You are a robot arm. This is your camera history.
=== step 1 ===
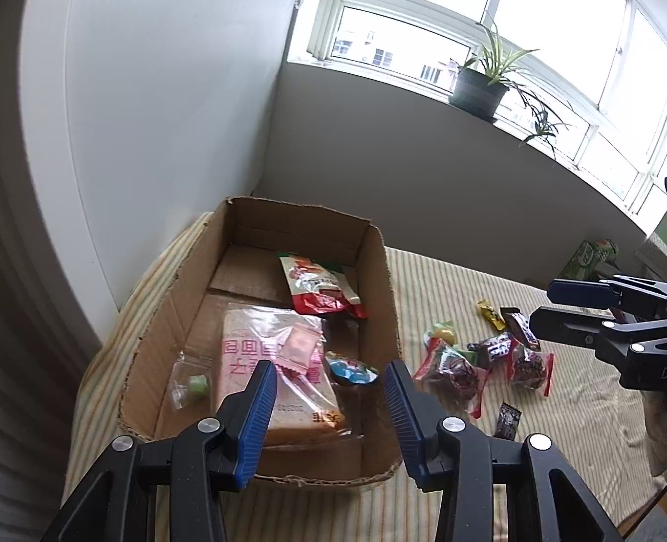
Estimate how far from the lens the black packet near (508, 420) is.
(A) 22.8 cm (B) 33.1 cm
A
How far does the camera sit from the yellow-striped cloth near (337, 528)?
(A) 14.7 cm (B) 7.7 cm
A
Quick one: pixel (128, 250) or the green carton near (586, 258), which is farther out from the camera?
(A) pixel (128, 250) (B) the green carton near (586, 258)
B
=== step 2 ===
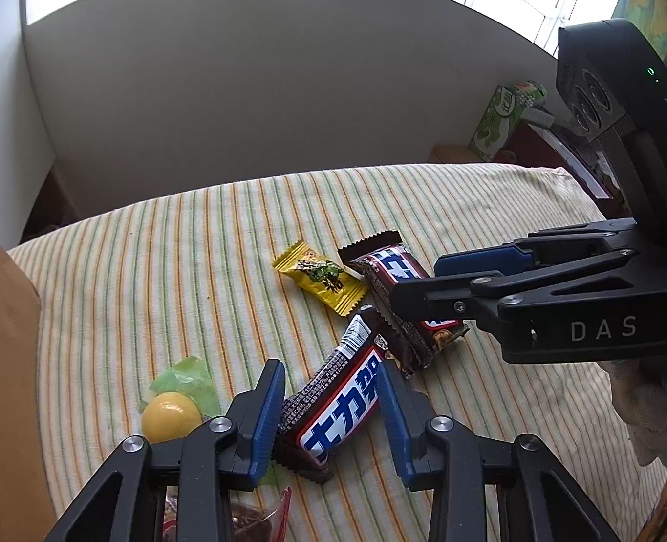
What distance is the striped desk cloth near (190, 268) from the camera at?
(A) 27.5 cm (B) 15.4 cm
B
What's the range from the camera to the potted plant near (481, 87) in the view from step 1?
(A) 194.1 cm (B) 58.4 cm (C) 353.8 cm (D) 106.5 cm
B
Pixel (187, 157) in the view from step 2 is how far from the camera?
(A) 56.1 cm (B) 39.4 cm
A
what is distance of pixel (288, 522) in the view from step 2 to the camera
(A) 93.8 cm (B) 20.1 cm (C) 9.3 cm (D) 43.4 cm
C
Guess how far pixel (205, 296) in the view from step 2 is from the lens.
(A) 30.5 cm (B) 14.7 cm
B
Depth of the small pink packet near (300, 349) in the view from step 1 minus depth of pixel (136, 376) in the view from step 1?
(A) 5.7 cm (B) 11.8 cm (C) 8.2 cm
A
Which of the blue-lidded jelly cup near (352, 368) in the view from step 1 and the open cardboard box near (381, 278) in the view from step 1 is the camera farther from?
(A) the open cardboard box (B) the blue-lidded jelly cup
A
